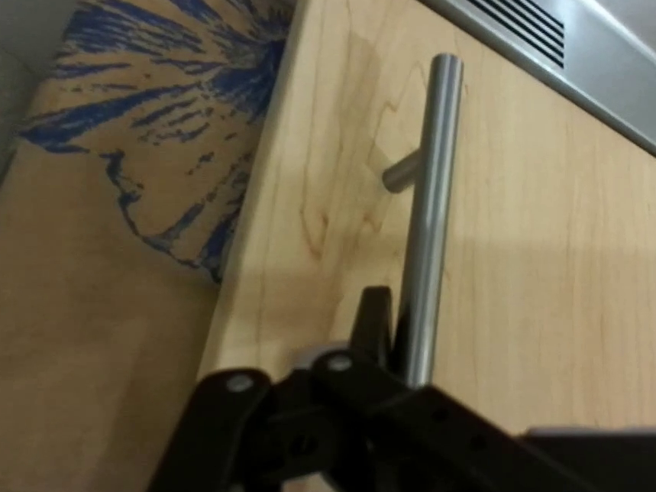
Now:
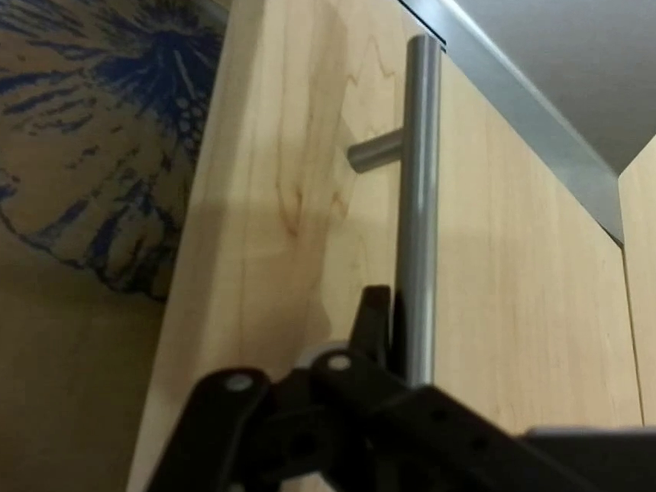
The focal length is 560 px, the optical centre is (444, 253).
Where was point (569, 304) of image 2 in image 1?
out of view
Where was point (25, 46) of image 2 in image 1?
[151, 65]
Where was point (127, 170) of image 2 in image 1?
[240, 174]
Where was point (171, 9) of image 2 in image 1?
[283, 20]
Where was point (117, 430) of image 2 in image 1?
hidden
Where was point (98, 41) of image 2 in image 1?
[215, 55]
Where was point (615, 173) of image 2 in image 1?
out of view
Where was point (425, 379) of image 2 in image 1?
moved
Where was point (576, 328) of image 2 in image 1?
out of view
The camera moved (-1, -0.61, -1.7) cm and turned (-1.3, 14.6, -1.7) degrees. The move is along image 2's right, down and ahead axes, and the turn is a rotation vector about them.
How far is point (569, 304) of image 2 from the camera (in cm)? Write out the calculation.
Same point in image 1: out of view, so can't triangulate
Depth by eye: about 36.0 cm
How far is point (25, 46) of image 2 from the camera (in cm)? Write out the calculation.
Same point in image 1: (151, 65)
Lens distortion: small
Corrected for the turn = (151, 65) rotated by (1.3, -14.6, 1.7) degrees = (-60, -1)
Disparity in x = -60 - 25 = -85 px
Pixels from centre = -60 - 444 = -504 px
Depth = (focal length * move right - pixels from centre * move ahead) / disparity = (560 * (-1) - (-504) * (-1.7)) / (-85) = (-560 - 856.8) / (-85) = -1416.8 / (-85) = 16.7 cm
